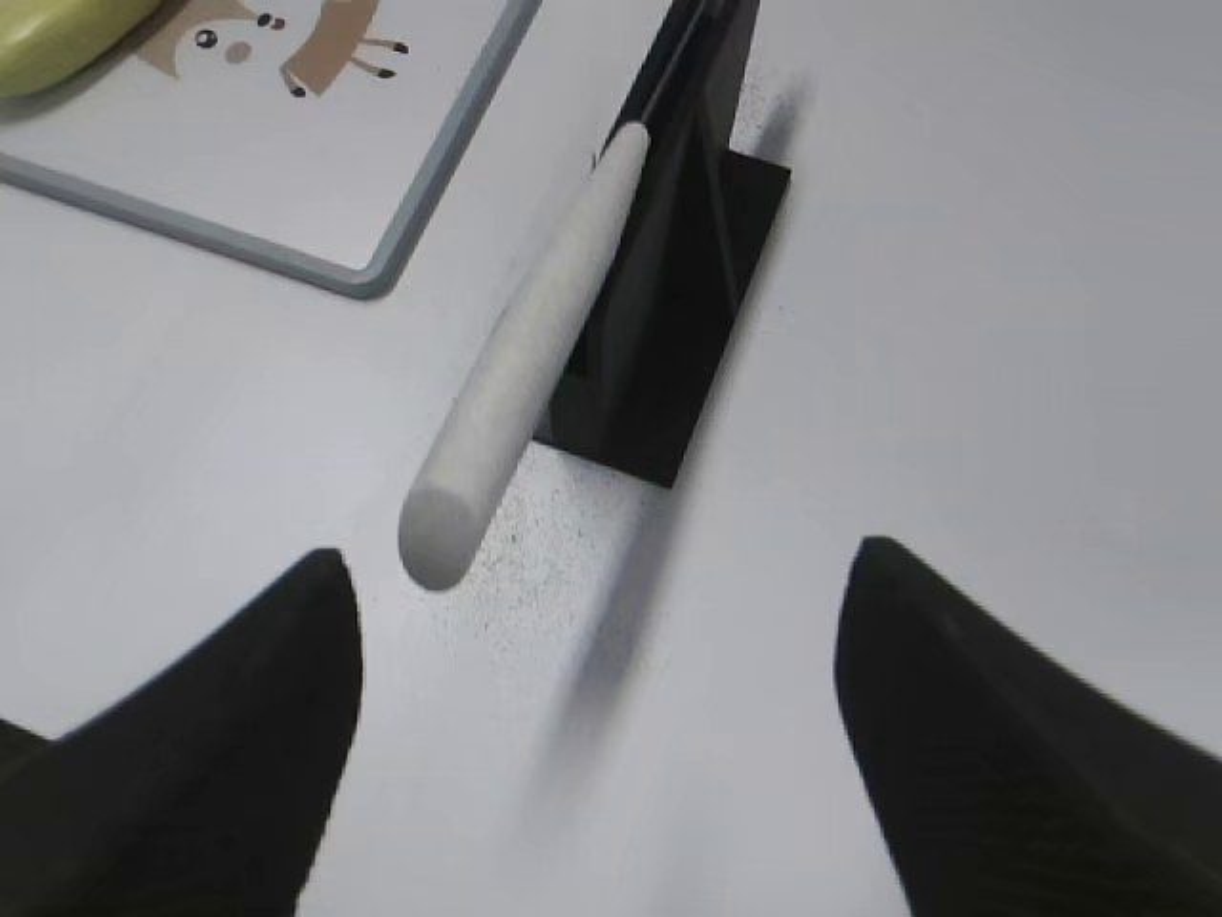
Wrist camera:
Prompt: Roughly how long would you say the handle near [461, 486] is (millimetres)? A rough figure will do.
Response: 131

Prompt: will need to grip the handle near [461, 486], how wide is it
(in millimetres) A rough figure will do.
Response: 19

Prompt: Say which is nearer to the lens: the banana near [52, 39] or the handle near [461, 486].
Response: handle

